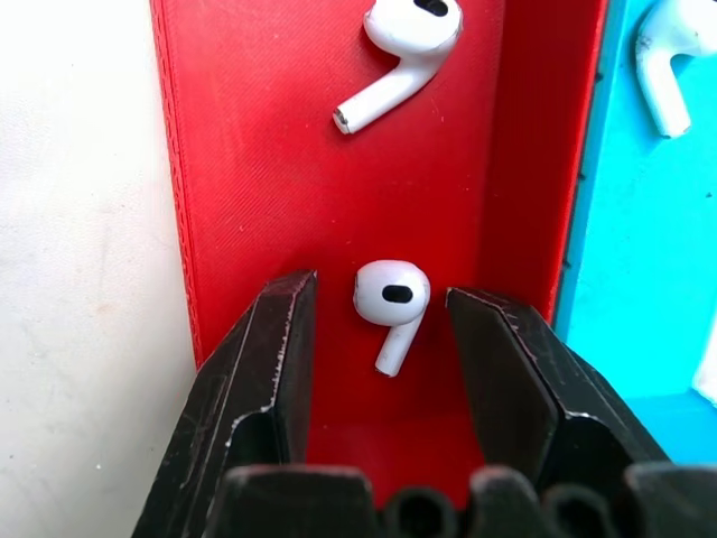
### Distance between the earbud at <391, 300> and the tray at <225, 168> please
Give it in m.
about 0.045 m

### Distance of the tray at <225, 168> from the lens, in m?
about 0.093 m

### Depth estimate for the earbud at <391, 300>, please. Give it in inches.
about 3.8 in

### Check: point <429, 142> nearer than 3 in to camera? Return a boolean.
false

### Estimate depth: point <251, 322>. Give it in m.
about 0.082 m

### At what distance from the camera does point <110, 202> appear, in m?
about 0.094 m

